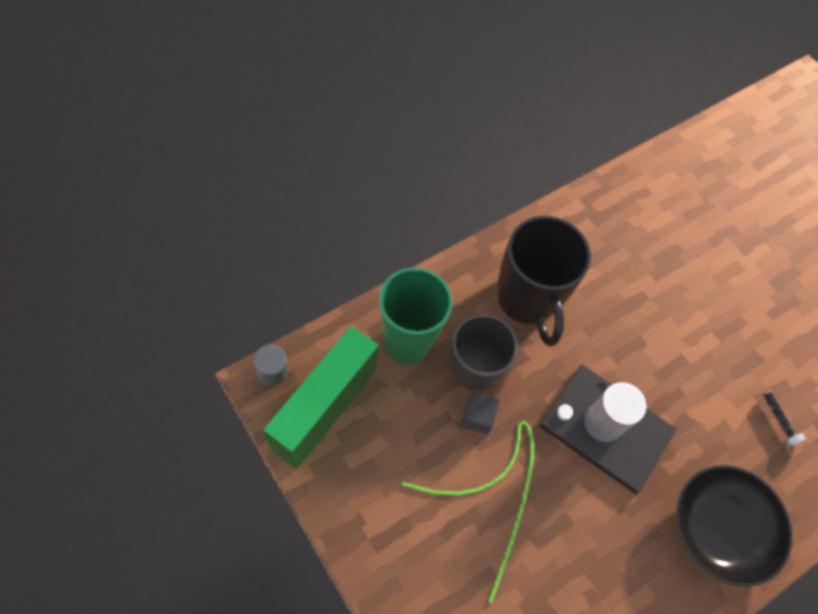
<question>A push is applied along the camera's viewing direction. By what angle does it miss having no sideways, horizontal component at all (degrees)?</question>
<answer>25 deg</answer>
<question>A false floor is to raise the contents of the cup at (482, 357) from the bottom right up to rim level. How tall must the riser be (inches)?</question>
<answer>2 inches</answer>
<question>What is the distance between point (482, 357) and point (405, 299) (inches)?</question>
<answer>4 inches</answer>
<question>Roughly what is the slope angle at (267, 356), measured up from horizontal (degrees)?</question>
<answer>0 deg</answer>
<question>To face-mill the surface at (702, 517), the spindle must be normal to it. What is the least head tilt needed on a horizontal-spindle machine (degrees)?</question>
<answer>90 deg</answer>
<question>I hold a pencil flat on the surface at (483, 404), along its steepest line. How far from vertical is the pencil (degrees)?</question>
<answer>90 deg</answer>
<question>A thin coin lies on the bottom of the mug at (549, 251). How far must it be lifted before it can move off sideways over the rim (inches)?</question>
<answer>4 inches</answer>
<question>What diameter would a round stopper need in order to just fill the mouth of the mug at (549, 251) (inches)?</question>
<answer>3 inches</answer>
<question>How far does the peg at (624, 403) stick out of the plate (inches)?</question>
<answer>3 inches</answer>
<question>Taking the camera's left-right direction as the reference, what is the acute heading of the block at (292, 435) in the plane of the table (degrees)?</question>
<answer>54 deg</answer>
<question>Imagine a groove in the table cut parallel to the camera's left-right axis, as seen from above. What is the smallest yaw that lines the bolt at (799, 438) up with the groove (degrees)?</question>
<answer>70 deg</answer>
